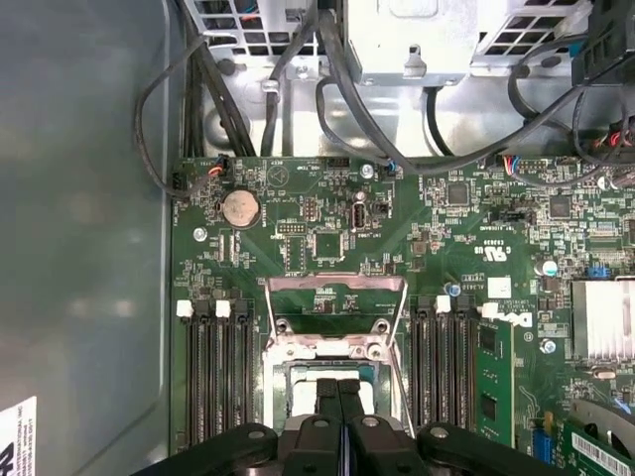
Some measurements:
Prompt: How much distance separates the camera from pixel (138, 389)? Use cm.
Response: 18.6 centimetres from the camera.

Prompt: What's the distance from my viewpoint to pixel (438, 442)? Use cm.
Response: It's 10.1 centimetres away.

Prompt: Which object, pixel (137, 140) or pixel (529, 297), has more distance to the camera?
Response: Pixel (529, 297) is farther.

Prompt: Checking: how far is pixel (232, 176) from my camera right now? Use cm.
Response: About 22.4 centimetres.

